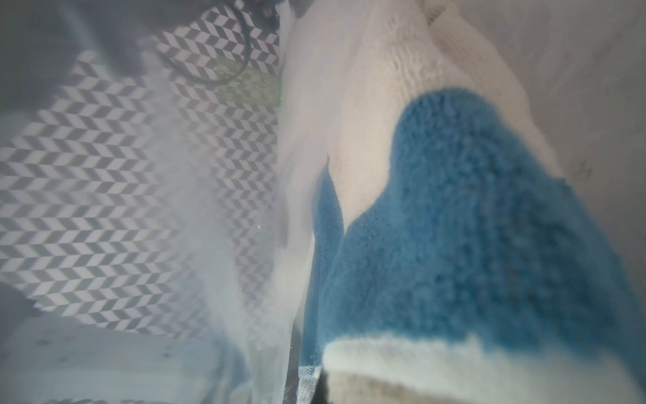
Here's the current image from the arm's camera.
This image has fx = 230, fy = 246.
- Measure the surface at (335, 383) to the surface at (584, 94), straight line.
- Just about 11.3 centimeters.
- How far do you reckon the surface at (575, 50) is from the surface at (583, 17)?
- 0.9 centimeters
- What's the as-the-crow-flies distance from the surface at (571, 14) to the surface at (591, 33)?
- That's roughly 0.9 centimeters.
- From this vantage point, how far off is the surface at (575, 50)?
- 7.3 centimeters or so.
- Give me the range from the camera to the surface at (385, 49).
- I'd say 7.3 centimeters.
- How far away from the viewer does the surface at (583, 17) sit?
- 7.1 centimeters.
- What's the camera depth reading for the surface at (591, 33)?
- It's about 7.0 centimeters away.
